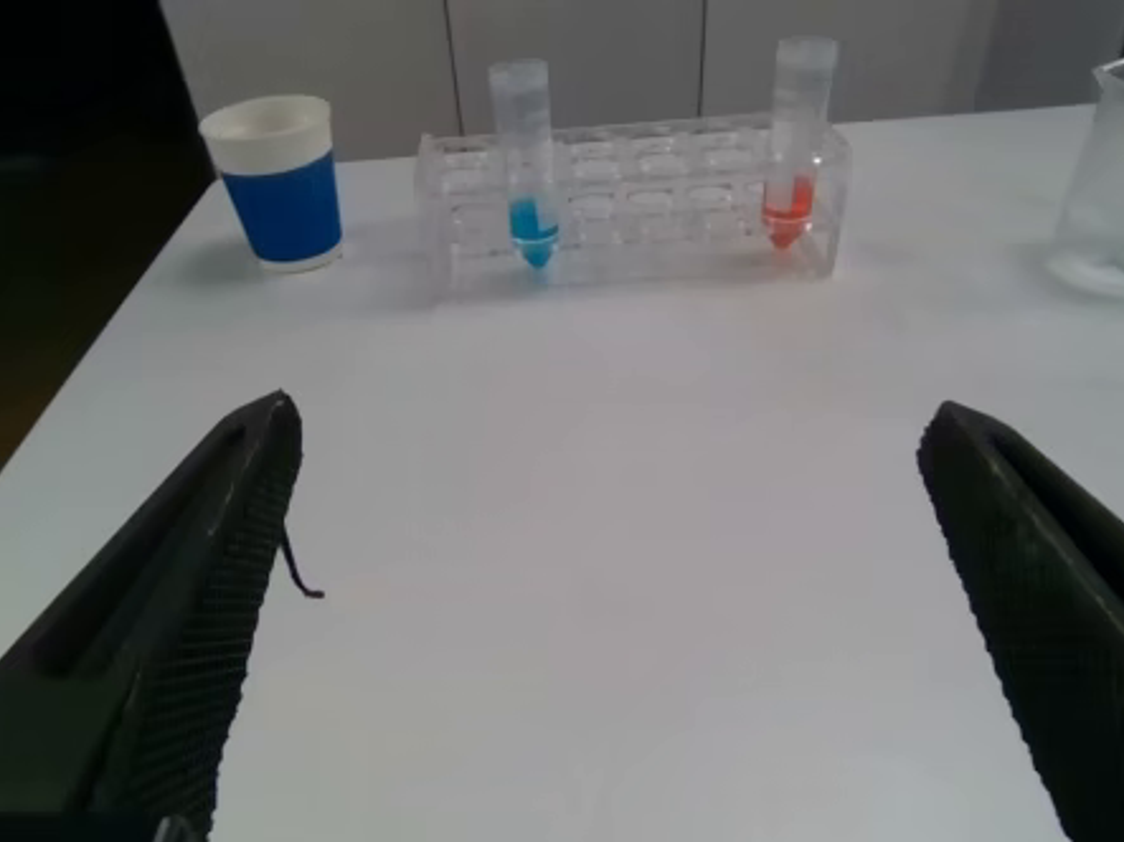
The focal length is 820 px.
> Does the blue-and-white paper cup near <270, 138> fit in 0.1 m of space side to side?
Yes.
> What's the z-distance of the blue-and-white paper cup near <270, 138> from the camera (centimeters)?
46.7 cm.
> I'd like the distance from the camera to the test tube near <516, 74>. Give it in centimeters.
44.0 cm.
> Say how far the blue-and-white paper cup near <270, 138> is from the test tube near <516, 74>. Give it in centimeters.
14.6 cm.
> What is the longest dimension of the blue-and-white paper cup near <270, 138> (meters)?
0.108 m.
